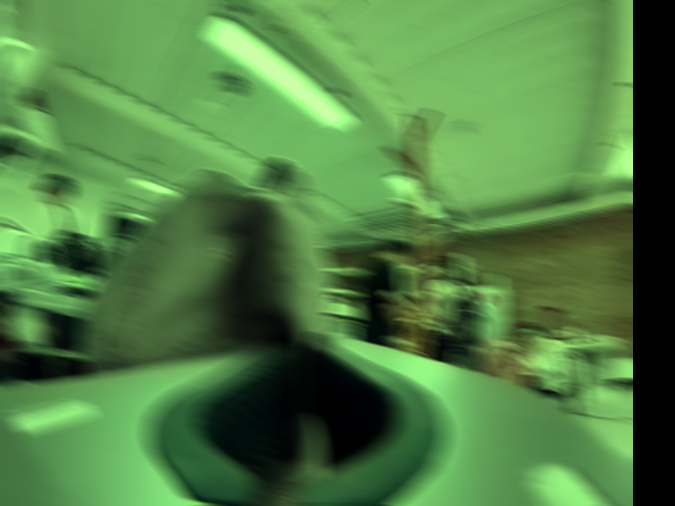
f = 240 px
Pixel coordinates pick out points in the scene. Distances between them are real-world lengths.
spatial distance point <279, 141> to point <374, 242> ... 2.9 meters
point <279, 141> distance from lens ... 2.6 meters
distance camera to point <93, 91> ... 1.6 meters
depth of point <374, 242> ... 4.8 meters
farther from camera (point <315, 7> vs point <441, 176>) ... point <441, 176>
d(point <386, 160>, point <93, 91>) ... 3.5 meters
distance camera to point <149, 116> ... 2.1 meters
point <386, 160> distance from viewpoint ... 2.7 meters
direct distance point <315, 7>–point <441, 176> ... 2.2 meters
